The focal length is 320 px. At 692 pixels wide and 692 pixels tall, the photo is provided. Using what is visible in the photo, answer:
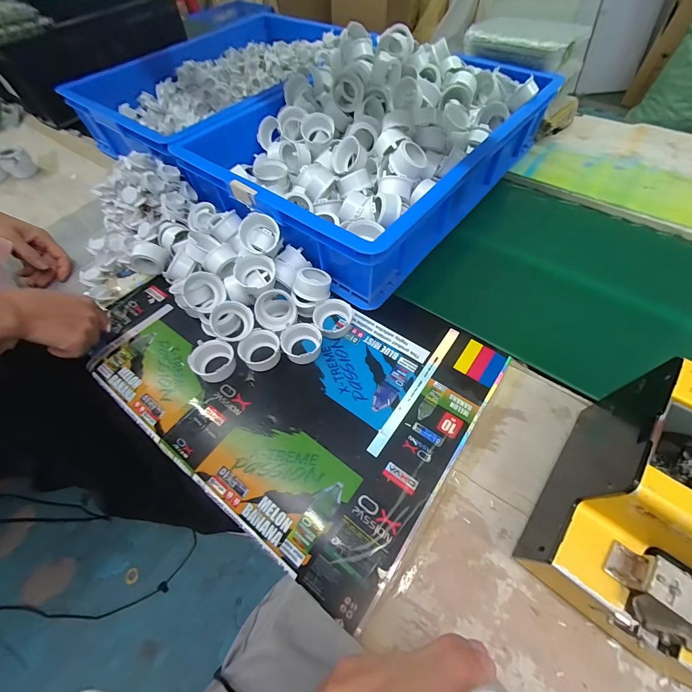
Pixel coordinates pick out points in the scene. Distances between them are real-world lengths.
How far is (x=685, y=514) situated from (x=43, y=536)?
1.58 meters

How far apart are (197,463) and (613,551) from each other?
0.39 m

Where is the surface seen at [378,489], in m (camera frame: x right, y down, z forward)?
(0.035, 0.154, 0.342)

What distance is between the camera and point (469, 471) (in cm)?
35.0

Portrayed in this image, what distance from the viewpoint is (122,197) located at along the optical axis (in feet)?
1.69

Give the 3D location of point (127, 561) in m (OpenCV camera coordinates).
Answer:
(-0.650, 0.640, 0.943)

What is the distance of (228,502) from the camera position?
0.34m

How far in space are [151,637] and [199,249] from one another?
1035 millimetres

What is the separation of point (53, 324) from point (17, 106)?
0.99 meters

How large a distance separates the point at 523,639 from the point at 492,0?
2.54 m

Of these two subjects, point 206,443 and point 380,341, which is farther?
point 380,341

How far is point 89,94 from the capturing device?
644 millimetres

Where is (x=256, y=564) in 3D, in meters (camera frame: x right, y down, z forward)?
(-0.255, 0.625, 0.906)

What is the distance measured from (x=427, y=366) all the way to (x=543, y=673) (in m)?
0.29

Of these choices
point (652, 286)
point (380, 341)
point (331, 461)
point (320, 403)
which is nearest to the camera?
point (331, 461)

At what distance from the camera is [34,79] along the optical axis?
705 mm

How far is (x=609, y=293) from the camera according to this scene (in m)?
0.58

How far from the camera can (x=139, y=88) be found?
0.73 meters

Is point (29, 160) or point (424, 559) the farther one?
point (29, 160)

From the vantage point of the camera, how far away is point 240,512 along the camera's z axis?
33.2 centimetres

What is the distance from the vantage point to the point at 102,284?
1.699 feet

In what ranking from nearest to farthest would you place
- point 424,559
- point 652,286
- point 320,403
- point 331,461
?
point 424,559, point 331,461, point 320,403, point 652,286

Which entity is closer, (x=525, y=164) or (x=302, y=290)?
(x=302, y=290)
